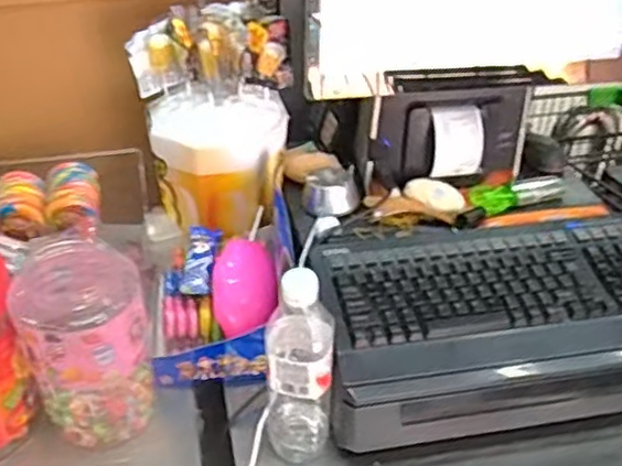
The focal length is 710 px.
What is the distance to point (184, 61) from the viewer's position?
0.82 meters

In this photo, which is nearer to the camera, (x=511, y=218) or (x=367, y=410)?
(x=367, y=410)

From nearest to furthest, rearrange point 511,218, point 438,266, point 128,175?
1. point 438,266
2. point 511,218
3. point 128,175

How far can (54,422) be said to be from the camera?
0.76 meters

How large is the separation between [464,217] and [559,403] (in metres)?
0.24

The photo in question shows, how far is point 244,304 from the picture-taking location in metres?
0.79

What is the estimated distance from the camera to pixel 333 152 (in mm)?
982

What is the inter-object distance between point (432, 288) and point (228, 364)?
0.815 ft

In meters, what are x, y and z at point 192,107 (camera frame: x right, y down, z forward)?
(-0.143, -0.151, 0.851)

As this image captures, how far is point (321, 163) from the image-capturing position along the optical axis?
938mm

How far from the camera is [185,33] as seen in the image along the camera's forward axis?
79.7 centimetres

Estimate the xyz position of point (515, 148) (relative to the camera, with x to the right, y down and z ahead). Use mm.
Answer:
(264, -109, 932)

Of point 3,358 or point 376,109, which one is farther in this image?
point 376,109

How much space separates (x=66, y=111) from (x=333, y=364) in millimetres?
509

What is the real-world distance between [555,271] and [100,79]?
2.010 ft

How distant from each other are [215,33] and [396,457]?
0.51 metres

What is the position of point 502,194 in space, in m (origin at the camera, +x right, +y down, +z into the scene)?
(0.243, -0.049, 0.914)

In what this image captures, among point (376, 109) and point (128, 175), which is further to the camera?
point (128, 175)

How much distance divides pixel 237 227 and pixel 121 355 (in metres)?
0.26

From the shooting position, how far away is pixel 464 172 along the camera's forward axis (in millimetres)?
886

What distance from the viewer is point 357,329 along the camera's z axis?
721mm

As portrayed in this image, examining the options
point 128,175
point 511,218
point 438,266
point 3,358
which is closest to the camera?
point 3,358

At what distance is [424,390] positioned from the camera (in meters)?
0.73
